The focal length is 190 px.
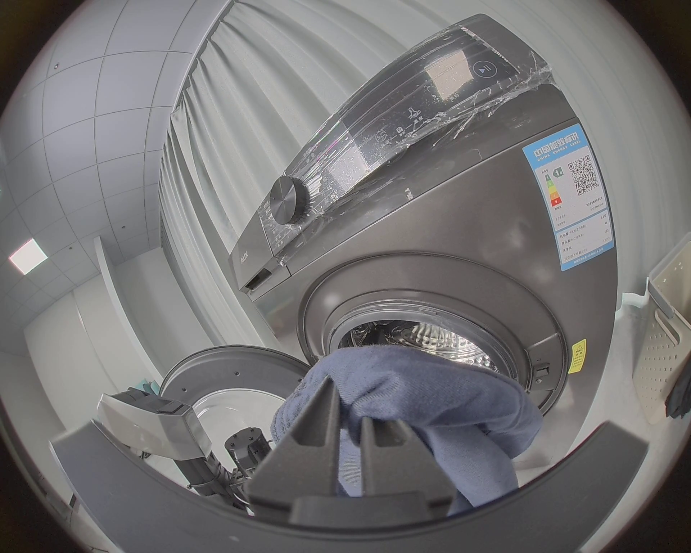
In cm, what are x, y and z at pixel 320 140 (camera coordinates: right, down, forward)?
(-2.8, -14.8, 17.5)

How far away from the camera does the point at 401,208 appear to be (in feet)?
0.535

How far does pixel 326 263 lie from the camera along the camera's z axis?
0.239 meters

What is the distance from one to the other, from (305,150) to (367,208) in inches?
4.20

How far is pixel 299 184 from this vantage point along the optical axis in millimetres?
201

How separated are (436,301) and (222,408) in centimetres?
44.4

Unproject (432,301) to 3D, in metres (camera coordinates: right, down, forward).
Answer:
(0.098, 0.029, 0.200)

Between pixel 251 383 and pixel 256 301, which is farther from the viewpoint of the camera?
pixel 256 301

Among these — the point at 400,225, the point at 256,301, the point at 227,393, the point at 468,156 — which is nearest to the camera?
the point at 468,156

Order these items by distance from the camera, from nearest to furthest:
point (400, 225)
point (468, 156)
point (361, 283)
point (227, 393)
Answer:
point (468, 156) < point (400, 225) < point (361, 283) < point (227, 393)

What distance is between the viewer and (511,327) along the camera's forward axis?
159 millimetres

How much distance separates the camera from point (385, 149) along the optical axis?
14.0cm

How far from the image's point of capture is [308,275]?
0.266 m

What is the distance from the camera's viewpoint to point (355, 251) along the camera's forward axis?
0.208 m

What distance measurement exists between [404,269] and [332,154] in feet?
0.469

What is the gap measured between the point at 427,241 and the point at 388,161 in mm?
80

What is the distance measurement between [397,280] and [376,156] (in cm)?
13.2

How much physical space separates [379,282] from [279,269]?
164mm

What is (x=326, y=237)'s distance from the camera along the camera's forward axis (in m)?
0.220

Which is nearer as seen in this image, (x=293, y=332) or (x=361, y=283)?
(x=361, y=283)

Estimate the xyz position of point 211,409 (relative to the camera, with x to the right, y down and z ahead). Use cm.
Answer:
(-27.8, 27.6, 28.2)

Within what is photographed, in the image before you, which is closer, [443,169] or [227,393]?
[443,169]

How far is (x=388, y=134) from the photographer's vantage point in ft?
0.440
